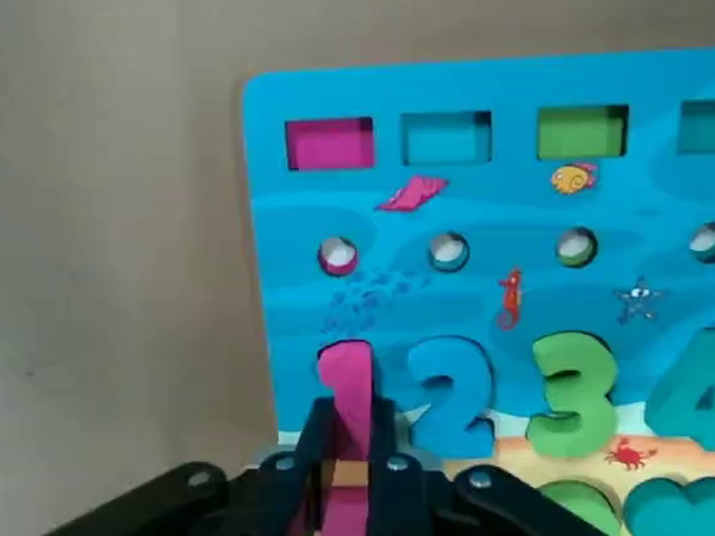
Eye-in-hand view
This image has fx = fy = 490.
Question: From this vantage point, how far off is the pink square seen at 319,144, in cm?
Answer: 14.4 centimeters

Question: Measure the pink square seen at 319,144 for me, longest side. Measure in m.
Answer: 0.025 meters

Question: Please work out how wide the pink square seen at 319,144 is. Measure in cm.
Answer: 1.4 centimeters

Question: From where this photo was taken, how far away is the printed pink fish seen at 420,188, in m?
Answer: 0.144 meters

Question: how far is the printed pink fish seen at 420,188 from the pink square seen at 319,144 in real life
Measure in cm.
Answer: 3.2 centimeters

